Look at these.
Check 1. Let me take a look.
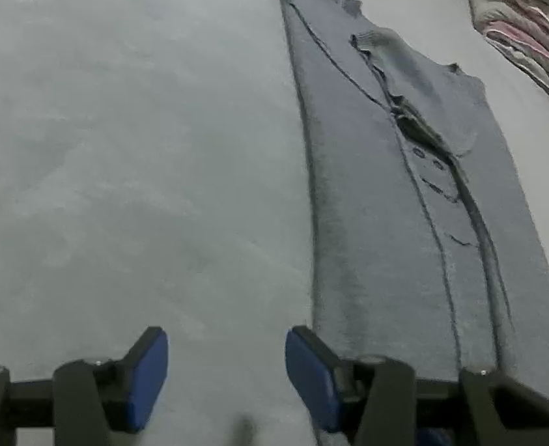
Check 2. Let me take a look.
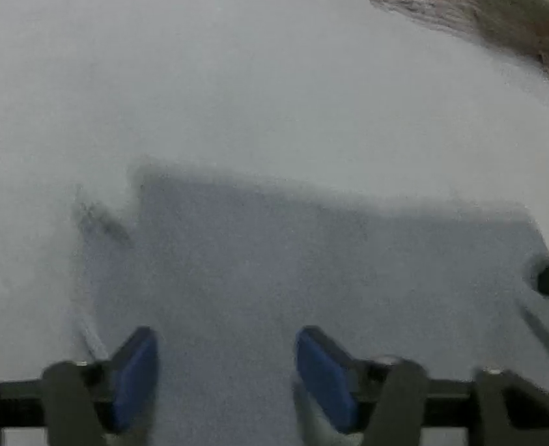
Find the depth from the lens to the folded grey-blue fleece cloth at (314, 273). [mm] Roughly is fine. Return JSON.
{"answer_mm": 213}

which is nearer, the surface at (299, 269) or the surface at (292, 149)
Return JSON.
{"answer": "surface at (299, 269)"}

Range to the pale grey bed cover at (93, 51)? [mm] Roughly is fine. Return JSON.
{"answer_mm": 414}

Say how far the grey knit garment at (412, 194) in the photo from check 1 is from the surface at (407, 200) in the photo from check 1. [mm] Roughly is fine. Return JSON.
{"answer_mm": 10}

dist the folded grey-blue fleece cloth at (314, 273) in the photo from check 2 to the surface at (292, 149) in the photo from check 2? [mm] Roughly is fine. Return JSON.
{"answer_mm": 165}

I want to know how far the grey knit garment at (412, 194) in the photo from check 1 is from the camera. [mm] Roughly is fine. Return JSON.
{"answer_mm": 345}

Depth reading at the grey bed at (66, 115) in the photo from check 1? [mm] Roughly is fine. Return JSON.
{"answer_mm": 235}

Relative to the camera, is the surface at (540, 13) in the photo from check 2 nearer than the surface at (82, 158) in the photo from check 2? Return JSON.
{"answer": false}

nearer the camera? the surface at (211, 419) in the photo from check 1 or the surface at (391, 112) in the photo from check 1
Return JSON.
{"answer": "surface at (211, 419) in the photo from check 1"}

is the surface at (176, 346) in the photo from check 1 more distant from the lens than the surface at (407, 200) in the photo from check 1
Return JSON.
{"answer": false}

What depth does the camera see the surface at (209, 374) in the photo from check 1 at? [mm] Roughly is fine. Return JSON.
{"answer_mm": 191}

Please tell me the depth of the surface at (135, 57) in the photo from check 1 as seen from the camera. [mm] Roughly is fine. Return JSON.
{"answer_mm": 295}

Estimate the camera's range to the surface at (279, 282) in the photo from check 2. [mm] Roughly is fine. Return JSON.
{"answer_mm": 202}

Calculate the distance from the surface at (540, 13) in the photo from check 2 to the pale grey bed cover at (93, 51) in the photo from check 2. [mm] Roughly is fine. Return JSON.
{"answer_mm": 851}

